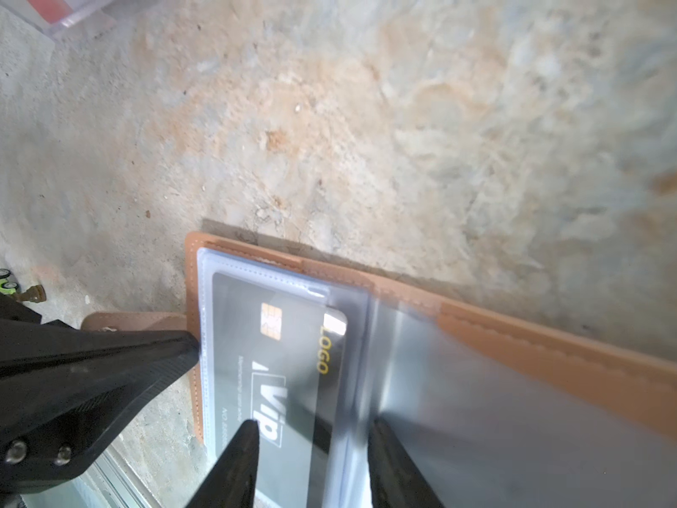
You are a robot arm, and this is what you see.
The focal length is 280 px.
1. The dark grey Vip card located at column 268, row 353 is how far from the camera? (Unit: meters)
Around 0.110m
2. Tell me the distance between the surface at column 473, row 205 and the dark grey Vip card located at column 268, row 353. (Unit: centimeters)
Around 8.5cm
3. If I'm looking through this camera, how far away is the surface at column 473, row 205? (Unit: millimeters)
Around 75mm
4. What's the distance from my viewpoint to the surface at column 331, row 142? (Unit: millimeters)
Around 89mm
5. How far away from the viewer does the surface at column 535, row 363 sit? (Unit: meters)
Around 0.074m
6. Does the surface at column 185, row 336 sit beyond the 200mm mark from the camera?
No
